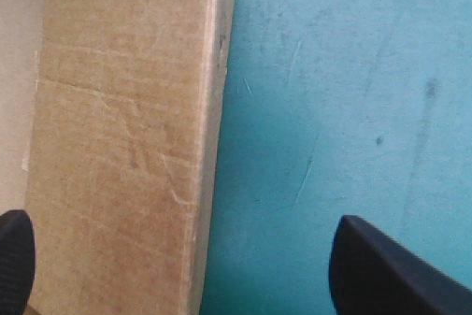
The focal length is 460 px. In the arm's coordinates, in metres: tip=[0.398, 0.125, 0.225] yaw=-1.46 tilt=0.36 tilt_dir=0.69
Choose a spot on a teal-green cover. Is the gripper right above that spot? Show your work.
Teal-green cover: pixel (347, 63)
Spot straight below the gripper: (229, 165)
Gap right in the image ~ 0.061 m
Gap up in the image ~ 0.059 m
Image right, in the arm's axes = (cos(yaw), sin(yaw)) = (cos(-1.46), sin(-1.46)) = (0.111, -0.994)
Image up, in the arm's axes = (-sin(yaw), cos(yaw)) = (0.994, 0.111)
Move = gap right * image right + gap up * image up = 0.061 * (0.111, -0.994) + 0.059 * (0.994, 0.111) = (0.065, -0.054) m
New position = tip + move = (0.398, 0.125) + (0.065, -0.054) = (0.463, 0.071) m
Distance to move = sqrt(0.065**2 + (-0.054)**2) = 0.085 m
Lined up (within 0.02 m)? 0.085 >= 0.02, so no
